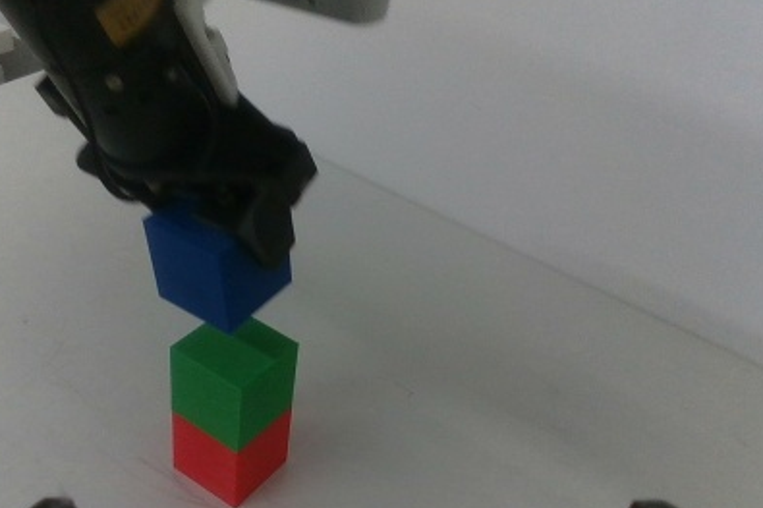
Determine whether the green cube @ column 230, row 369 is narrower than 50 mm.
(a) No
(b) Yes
(a)
